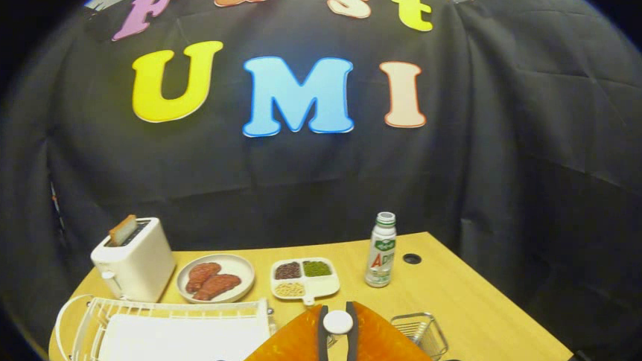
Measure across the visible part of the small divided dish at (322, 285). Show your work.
Physical span ≈ 15.7 cm
Opposite edges: (270, 284), (338, 279)
Span in the image = √((338 − 270)² + (284 − 279)²) = 68 px
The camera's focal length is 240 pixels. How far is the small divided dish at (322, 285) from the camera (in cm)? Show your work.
Distance = focal length × physical span / span in the image = 240 × 15.7 / 68 = 55.4 cm
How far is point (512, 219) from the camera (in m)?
0.762
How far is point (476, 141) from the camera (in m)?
0.899
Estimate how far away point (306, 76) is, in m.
0.683
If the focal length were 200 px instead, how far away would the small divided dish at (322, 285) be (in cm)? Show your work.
Distance = focal length × physical span / span in the image = 200 × 15.7 / 68 = 46.2 cm
